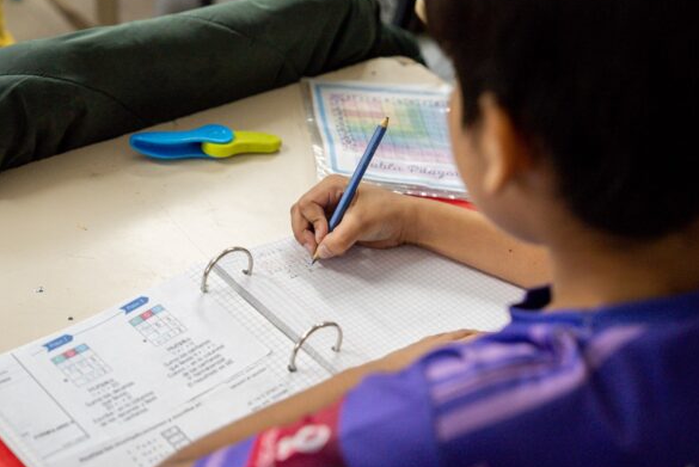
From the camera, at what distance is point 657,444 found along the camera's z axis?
0.59 metres

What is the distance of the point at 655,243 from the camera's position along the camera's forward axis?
62cm

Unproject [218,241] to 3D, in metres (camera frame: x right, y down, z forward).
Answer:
(-0.13, 0.01, 1.05)

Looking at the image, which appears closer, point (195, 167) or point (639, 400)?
point (639, 400)

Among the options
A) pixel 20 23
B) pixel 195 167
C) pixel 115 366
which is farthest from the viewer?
pixel 20 23

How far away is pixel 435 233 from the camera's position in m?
1.05

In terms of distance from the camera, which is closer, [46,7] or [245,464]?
[245,464]

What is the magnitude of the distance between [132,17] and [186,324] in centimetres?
228

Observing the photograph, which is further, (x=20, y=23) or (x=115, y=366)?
(x=20, y=23)

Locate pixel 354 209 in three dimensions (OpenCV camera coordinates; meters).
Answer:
(0.00, -0.02, 1.04)

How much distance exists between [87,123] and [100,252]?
201 millimetres

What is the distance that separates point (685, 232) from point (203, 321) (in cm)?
46

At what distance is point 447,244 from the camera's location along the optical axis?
3.42ft

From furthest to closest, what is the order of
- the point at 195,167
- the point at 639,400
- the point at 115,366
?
1. the point at 195,167
2. the point at 115,366
3. the point at 639,400

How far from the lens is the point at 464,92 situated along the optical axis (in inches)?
24.6

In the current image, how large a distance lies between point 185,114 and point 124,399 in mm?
490

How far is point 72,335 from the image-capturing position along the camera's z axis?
35.6 inches

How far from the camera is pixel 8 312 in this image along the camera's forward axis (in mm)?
934

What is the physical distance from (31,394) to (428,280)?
1.28ft

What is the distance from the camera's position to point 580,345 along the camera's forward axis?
1.92ft

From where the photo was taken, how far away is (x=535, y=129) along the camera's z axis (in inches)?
22.6

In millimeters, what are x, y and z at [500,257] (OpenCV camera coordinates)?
(151, 24, 1021)

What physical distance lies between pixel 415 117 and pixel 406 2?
620mm
